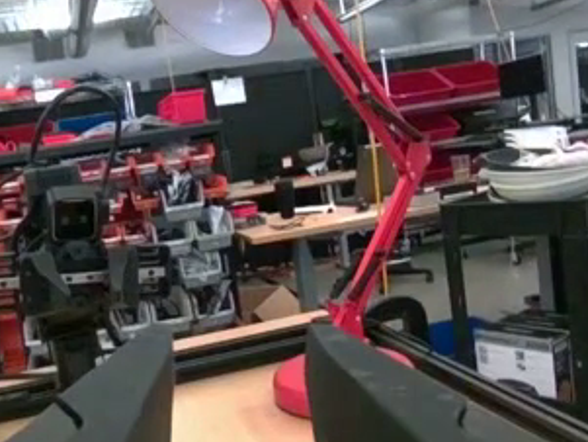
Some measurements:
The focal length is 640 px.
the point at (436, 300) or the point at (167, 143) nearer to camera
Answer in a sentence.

Between the point at (436, 300) and the point at (167, 143), the lens is nearest to the point at (167, 143).

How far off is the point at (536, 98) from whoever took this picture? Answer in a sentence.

The estimated depth of the point at (536, 98) from the camera is 16.8 feet.

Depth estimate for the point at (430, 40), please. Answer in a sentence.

The camera depth at the point at (430, 40) is 18.4 feet.

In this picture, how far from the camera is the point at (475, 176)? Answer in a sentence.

In this image, the depth of the point at (475, 176) is roughly 9.9 feet.

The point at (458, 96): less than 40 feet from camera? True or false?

true

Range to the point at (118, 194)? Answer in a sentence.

From where the picture was taken, the point at (118, 194) is about 7.6 feet away.

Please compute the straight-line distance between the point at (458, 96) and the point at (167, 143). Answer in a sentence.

The Euclidean distance from the point at (458, 96) to the point at (167, 143) measures 10.8 feet.

